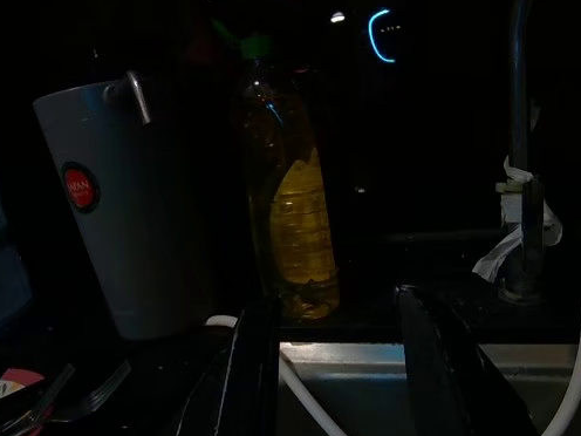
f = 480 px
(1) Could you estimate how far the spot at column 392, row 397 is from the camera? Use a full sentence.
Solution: Looking through the camera, the spot at column 392, row 397 is about 38.8 cm away.
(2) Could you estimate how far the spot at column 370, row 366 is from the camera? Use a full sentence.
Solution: Looking through the camera, the spot at column 370, row 366 is about 39.6 cm away.
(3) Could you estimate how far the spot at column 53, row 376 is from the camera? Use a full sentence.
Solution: Looking through the camera, the spot at column 53, row 376 is about 36.5 cm away.
